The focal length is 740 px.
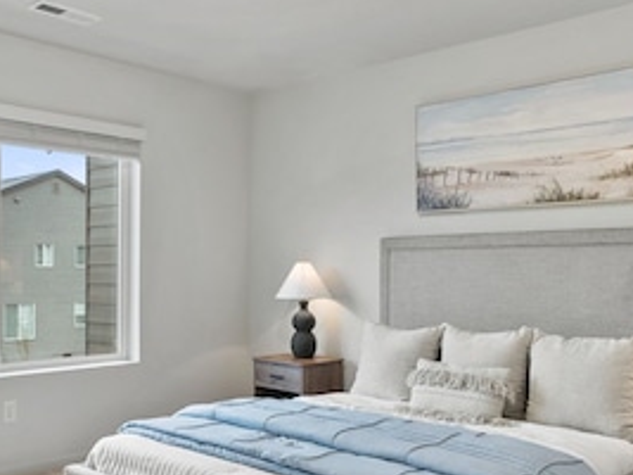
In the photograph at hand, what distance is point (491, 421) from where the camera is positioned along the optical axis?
336 cm

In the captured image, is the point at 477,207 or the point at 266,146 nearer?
the point at 477,207

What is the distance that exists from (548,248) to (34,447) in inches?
123

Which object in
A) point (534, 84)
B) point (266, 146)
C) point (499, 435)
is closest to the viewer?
point (499, 435)

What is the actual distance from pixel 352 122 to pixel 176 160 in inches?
48.1

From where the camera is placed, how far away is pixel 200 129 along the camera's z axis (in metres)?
5.23

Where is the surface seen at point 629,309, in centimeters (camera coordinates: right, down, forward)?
(152, 36, 366)

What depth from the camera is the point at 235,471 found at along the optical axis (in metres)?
2.60

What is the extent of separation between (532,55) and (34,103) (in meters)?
2.83

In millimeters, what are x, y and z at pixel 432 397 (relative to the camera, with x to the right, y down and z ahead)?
(547, 767, 3508)

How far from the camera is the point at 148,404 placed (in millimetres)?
4825

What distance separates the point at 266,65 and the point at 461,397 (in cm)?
255

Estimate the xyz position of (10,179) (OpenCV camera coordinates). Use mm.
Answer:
(-1810, -338, 4295)

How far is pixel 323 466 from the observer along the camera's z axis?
251 cm

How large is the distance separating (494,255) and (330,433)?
1.73m

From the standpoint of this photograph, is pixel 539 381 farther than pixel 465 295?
No

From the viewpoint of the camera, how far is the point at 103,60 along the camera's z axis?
4.64 meters

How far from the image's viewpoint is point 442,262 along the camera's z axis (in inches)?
172

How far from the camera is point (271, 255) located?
540cm

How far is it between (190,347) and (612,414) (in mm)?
2860

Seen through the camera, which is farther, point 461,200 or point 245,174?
point 245,174

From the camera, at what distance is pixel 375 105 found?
4.83 meters

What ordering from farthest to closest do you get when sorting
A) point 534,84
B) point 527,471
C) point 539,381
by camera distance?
point 534,84 > point 539,381 > point 527,471
